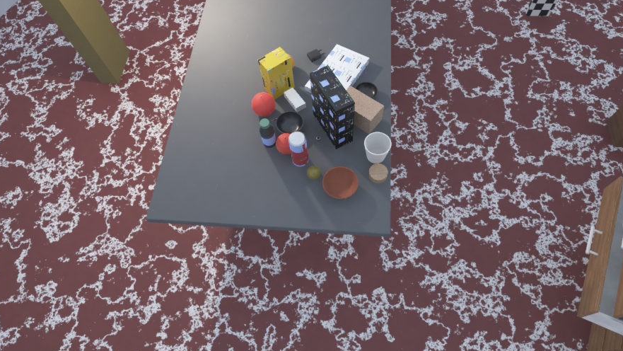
What's the depth to the spot at <291, 59> (metres)? Answer: 1.52 m
What depth would a depth sensor at the camera report for the cup located at <377, 146> (metres)? Answer: 1.38 m
For this image, determine the depth of the box located at <276, 72>. In metres, please. Answer: 1.40 m
